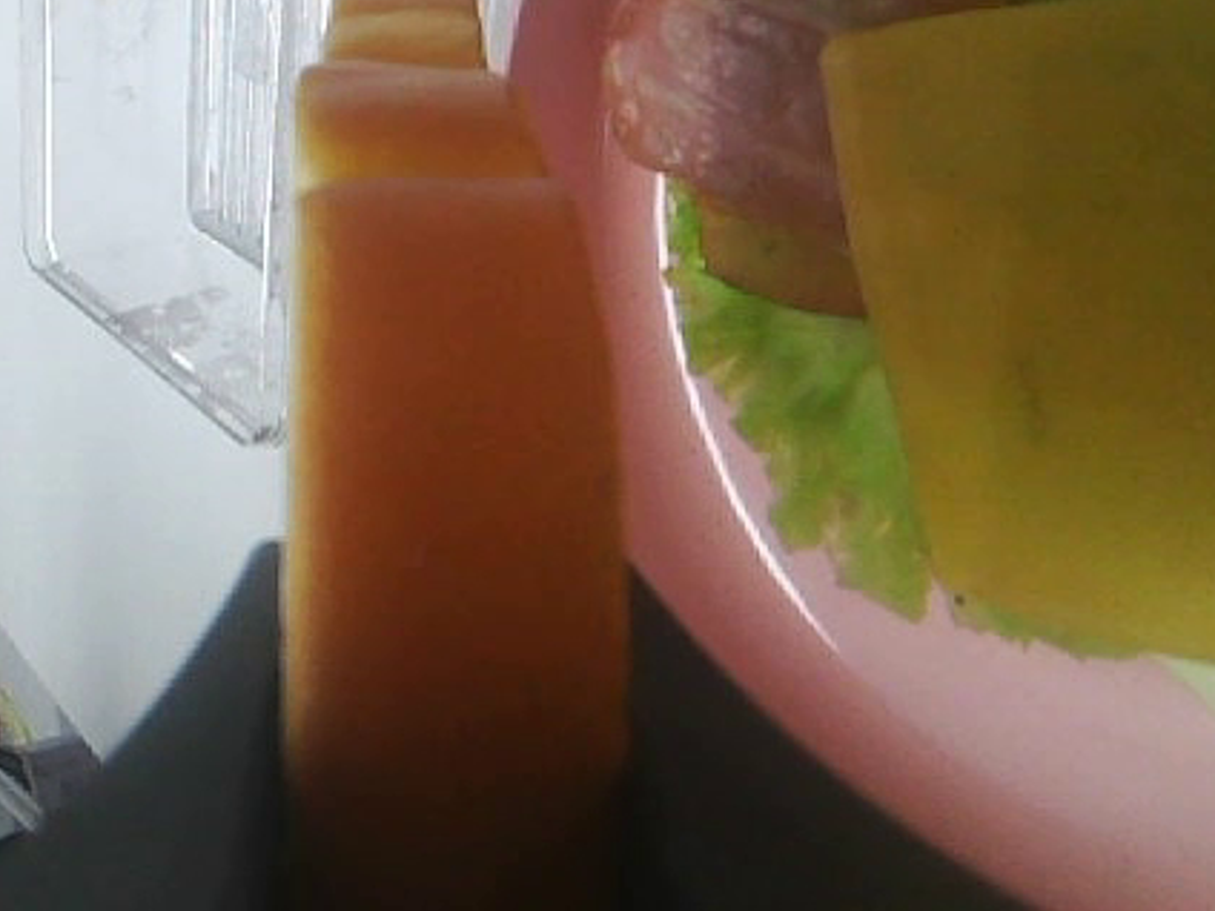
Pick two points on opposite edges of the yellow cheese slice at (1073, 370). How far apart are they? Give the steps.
Physical size ≈ 8.3 cm
Opposite edges: (1073, 1), (1073, 634)
Apparent size = 634 − 1 = 633 px
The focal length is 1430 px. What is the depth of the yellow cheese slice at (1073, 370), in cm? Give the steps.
Distance from the camera = focal length × physical size ÷ apparent size = 1430 × 8.3 ÷ 633 = 18.8 cm
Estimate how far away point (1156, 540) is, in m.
0.177
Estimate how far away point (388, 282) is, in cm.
8.5
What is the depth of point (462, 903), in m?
0.078
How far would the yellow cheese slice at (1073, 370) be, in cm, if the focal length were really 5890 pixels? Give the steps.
Distance from the camera = focal length × physical size ÷ apparent size = 5890 × 8.3 ÷ 633 = 77.2 cm
